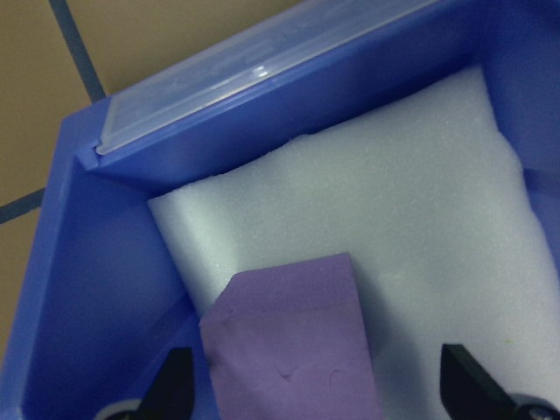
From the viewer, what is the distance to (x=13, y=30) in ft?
0.77

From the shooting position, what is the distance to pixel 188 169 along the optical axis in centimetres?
19.6

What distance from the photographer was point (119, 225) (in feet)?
0.59

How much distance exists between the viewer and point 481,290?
194 millimetres

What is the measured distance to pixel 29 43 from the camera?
23.6 centimetres

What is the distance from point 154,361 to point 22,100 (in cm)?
18.0

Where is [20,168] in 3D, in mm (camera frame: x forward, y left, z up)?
(249, 162, 26)

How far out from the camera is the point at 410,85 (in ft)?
0.61

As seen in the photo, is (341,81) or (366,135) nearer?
(341,81)

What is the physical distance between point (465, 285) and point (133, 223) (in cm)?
16.2

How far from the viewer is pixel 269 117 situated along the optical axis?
17.5 centimetres

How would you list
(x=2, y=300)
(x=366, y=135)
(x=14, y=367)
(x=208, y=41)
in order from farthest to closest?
(x=2, y=300) → (x=208, y=41) → (x=366, y=135) → (x=14, y=367)

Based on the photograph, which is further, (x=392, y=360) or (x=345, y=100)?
(x=392, y=360)

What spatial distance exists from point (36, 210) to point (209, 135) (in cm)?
14.9

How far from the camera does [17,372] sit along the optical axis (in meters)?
0.12

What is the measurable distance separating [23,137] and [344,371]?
0.23 meters

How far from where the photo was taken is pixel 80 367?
13.5 centimetres

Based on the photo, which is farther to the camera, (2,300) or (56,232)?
(2,300)

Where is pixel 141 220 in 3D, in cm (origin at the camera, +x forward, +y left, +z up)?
(19.8, 6.9, -0.5)

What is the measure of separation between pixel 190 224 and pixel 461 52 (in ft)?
0.49

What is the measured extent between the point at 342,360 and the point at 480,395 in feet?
0.15

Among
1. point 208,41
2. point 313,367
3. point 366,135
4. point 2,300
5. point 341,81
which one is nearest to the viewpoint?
point 313,367

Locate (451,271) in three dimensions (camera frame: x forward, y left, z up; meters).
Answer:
(0.195, -0.081, -0.029)
